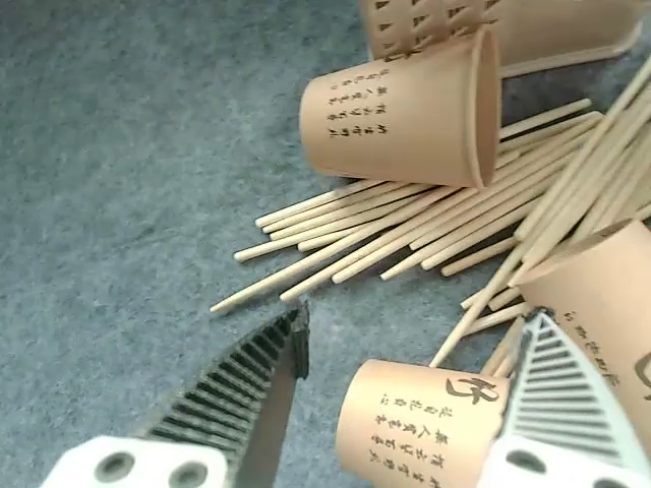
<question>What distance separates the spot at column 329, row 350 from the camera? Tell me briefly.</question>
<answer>In this image, the depth of the spot at column 329, row 350 is roughly 25.7cm.</answer>
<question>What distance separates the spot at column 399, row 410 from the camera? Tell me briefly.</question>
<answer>In this image, the depth of the spot at column 399, row 410 is roughly 18.2cm.</answer>
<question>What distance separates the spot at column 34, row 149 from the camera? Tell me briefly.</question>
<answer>In this image, the depth of the spot at column 34, row 149 is roughly 33.6cm.</answer>
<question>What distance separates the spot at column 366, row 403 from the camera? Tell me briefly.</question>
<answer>In this image, the depth of the spot at column 366, row 403 is roughly 19.1cm.</answer>
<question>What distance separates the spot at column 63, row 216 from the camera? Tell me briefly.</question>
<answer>In this image, the depth of the spot at column 63, row 216 is roughly 31.8cm.</answer>
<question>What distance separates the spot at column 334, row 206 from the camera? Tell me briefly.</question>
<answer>In this image, the depth of the spot at column 334, row 206 is roughly 26.4cm.</answer>
